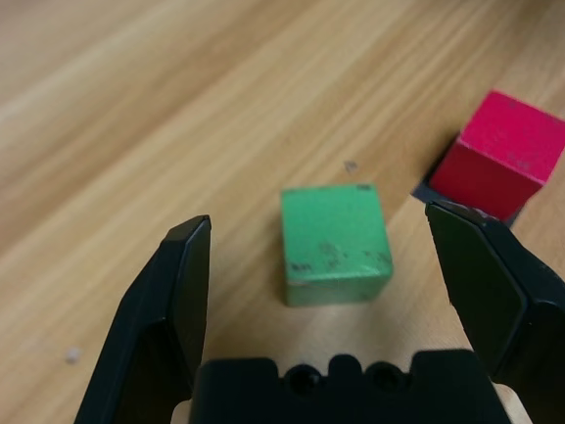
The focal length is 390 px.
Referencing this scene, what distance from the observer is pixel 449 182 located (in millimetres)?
195

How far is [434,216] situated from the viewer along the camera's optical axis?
0.394 feet

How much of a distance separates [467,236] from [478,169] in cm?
9.0

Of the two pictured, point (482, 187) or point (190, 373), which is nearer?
point (190, 373)

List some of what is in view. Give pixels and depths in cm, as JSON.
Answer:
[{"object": "green block", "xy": [336, 244], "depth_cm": 14.5}]

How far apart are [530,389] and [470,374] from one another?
1.39 inches

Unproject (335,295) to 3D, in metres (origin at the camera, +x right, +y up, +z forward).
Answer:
(0.022, -0.034, 0.160)

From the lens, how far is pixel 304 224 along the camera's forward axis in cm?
14.9

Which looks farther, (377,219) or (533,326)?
(377,219)

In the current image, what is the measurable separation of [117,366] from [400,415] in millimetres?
48

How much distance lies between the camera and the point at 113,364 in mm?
68

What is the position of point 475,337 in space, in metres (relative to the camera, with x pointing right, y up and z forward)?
(0.048, -0.031, 0.097)

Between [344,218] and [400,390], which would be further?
[344,218]

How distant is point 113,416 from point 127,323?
19mm

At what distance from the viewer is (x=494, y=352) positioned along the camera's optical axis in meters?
0.088

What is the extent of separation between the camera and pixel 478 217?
0.333 feet

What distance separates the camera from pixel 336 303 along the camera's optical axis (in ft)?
0.564

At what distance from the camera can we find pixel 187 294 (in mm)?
91
